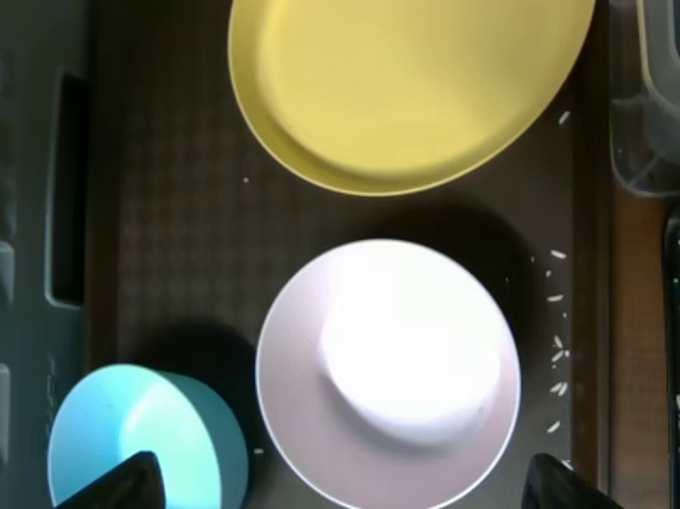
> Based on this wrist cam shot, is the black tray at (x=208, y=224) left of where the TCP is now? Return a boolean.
True
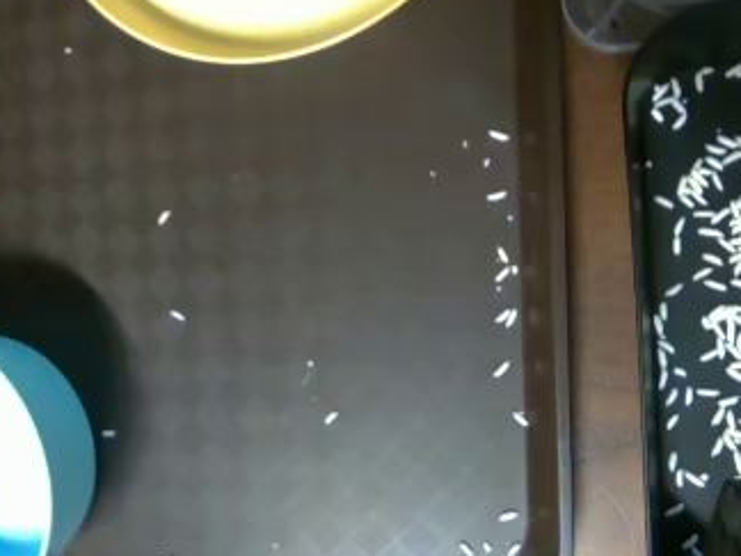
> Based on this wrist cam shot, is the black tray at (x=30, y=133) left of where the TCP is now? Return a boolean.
True
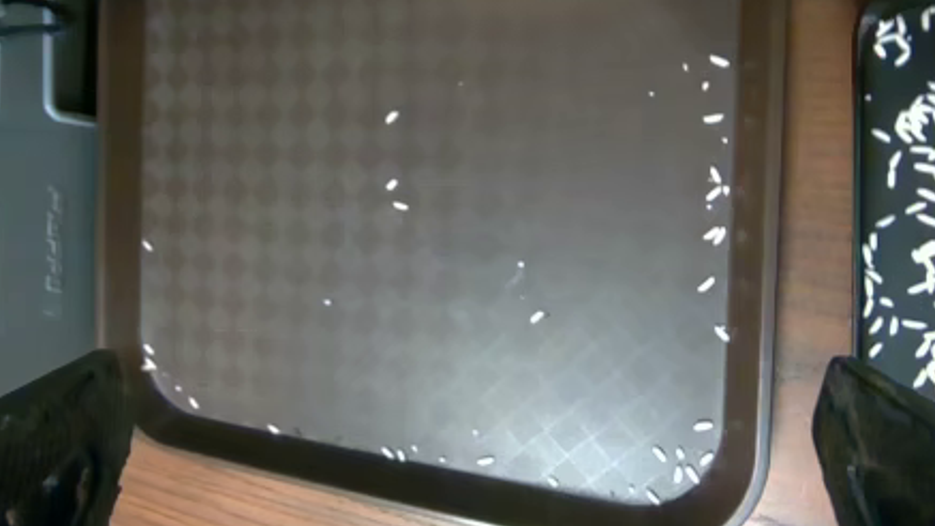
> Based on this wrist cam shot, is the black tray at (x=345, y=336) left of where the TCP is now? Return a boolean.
True
